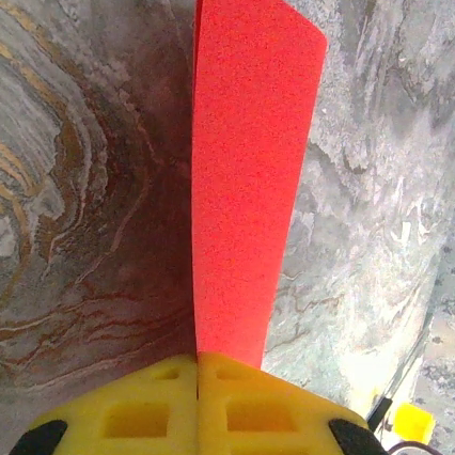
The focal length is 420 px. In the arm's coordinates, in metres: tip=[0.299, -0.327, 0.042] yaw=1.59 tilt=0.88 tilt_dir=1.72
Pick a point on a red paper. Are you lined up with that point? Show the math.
Red paper: at (259, 56)
Spot straight below the gripper: (115, 332)
Error right in the picture ≈ 0.044 m
Error up in the picture ≈ 0.067 m
Picture right, in the arm's axes = (cos(yaw), sin(yaw)) = (cos(1.59), sin(1.59)) = (-0.019, 1.000)
Picture up, in the arm's axes = (-sin(yaw), cos(yaw)) = (-1.000, -0.019)
Move = error right × picture right + error up × picture up = 0.044 × (-0.019, 1.000) + 0.067 × (-1.000, -0.019) = (-0.068, 0.043) m
Target = tip + move = (0.299, -0.327) + (-0.068, 0.043) = (0.231, -0.284) m
Length of the move = √((-0.068)² + 0.043²) = 0.080 m
Lined up (within 0.02 m)? 0.080 ≥ 0.02, so no
